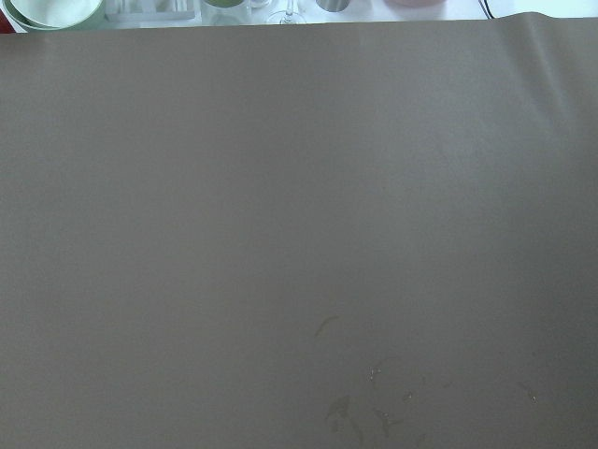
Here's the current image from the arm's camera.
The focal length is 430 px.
Query: Compared with the point at (500, 30), is the point at (359, 330) closer to the camera? Write 1 for yes and 0 for no.
Result: 1
Query: How far back from the lens is the point at (143, 308)?
Result: Maybe 41.9 cm.
Query: Tell me how far into the scene the point at (288, 312) sits, measured from the camera.
Result: Close to 43.1 cm.
